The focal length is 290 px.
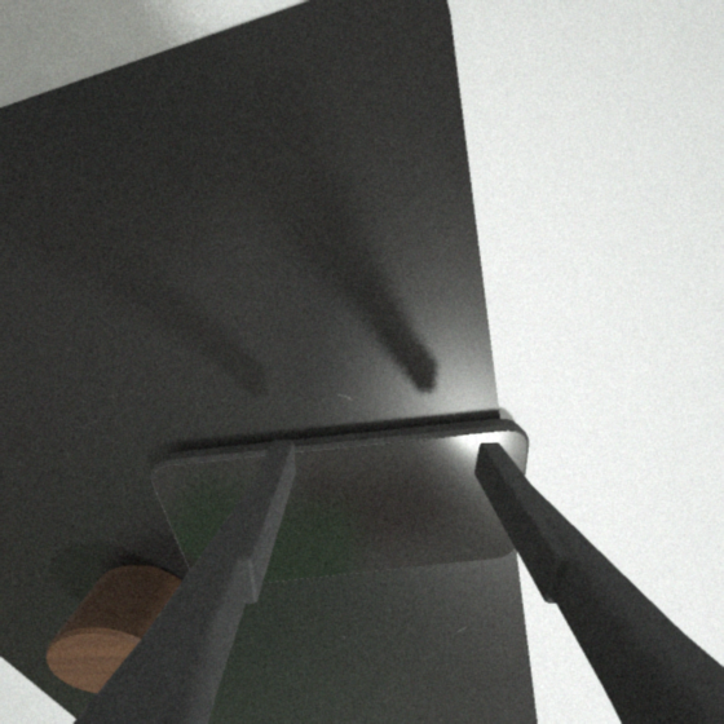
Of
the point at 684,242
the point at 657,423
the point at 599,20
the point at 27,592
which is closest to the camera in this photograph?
the point at 599,20

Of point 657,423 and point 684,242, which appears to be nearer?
point 684,242

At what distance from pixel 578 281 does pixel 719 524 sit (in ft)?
0.55

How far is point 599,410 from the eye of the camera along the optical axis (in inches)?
5.05

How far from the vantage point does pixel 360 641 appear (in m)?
0.18

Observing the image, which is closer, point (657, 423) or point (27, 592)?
point (657, 423)

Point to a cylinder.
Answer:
(109, 625)

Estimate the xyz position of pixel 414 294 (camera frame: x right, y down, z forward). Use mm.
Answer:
(19, -25, 107)

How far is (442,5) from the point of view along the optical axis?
8.0 centimetres

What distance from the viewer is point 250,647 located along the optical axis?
17.5 centimetres

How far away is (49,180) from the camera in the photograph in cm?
9.1

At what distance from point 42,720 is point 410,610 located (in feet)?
0.86

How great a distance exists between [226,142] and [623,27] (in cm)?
12.1

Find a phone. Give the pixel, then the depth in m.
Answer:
[352, 499], 0.128 m

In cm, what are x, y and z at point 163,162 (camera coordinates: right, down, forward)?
(-6.1, -6.2, 9.0)

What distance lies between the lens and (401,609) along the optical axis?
16.8 centimetres

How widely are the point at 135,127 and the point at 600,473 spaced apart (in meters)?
0.23

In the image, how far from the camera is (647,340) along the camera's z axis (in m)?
0.12

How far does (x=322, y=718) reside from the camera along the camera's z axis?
0.20 meters
